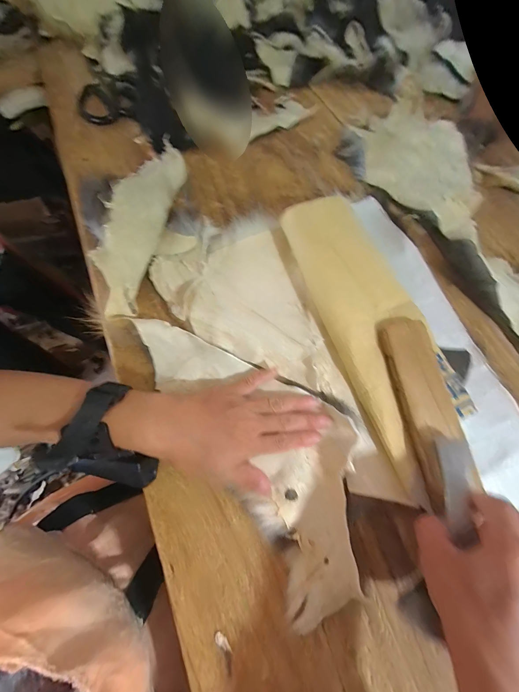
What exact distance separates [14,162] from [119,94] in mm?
936

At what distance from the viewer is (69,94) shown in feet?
1.540

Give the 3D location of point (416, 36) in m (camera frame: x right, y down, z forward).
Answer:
(0.266, -0.526, 0.464)

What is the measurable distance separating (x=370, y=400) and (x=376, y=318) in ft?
0.307

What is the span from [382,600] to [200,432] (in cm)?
21.3

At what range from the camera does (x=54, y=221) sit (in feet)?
3.960

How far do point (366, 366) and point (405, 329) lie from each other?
59 mm

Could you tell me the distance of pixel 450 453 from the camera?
241 millimetres

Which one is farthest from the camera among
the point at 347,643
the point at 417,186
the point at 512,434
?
the point at 417,186

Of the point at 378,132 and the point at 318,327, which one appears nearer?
the point at 318,327

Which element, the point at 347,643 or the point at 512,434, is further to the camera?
the point at 512,434

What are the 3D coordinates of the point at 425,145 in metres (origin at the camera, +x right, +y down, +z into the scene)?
(0.237, -0.287, 0.390)

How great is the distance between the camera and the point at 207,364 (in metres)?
0.293

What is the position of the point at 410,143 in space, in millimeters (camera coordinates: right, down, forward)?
(217, -292, 392)

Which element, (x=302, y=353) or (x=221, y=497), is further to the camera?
(x=302, y=353)

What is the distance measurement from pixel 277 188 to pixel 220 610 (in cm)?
48.5

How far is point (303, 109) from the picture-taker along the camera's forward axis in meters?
0.443

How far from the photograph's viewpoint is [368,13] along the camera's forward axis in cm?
45.6

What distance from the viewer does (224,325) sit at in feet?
1.030

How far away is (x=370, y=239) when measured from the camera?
0.329 meters

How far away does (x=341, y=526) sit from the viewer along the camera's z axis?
0.794ft

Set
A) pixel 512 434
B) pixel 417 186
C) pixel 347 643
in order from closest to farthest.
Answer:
pixel 347 643, pixel 512 434, pixel 417 186

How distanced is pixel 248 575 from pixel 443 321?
1.056ft
